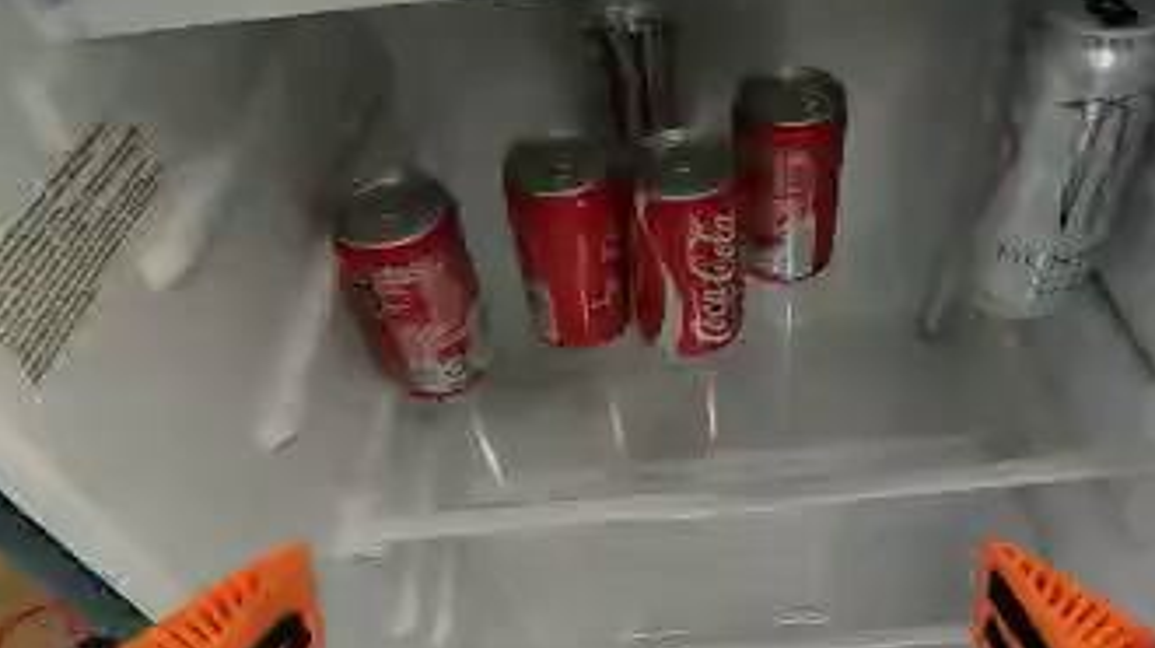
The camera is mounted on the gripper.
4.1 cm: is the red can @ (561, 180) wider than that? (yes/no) yes
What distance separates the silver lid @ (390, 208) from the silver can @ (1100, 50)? ~30.3 cm
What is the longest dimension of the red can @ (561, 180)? ~10.5 cm
